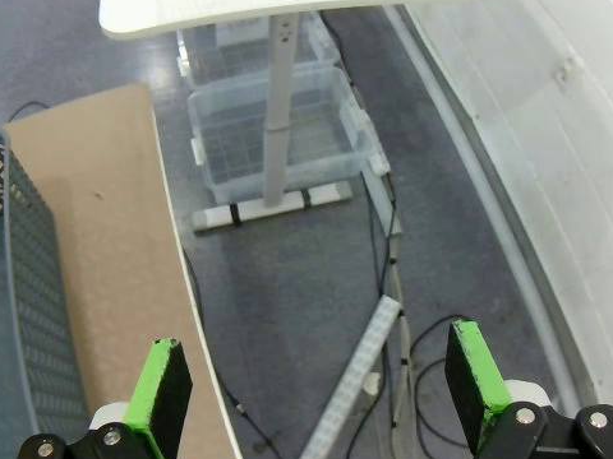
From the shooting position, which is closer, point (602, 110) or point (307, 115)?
point (602, 110)

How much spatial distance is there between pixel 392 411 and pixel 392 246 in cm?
49.8

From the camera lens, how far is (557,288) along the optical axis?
1.29 metres

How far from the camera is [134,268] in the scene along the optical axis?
425 mm

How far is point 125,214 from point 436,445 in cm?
111.4

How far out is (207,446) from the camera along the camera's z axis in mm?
366

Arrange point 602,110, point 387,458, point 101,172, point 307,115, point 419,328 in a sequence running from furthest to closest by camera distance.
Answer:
point 307,115 → point 419,328 → point 387,458 → point 602,110 → point 101,172

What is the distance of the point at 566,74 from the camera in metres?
1.04

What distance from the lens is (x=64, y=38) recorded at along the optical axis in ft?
5.50

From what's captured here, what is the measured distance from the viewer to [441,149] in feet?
5.18

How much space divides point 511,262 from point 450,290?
0.25 metres

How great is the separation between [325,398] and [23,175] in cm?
106.4

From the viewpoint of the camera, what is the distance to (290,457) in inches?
45.78

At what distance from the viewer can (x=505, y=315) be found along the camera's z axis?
1.35 metres

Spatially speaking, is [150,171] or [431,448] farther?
[431,448]

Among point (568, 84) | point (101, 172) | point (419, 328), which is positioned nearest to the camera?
point (101, 172)

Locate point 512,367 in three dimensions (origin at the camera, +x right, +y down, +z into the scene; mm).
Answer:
(626, 429, 1285)

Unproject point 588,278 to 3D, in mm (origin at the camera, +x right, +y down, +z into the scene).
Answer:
(794, 143, 1143)

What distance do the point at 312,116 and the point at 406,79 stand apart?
419 millimetres

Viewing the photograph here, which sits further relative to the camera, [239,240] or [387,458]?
[239,240]

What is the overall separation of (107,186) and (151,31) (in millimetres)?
244

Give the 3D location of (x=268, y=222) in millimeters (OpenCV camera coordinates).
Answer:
(-116, -21, 1429)

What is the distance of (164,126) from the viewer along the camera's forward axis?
5.053 ft
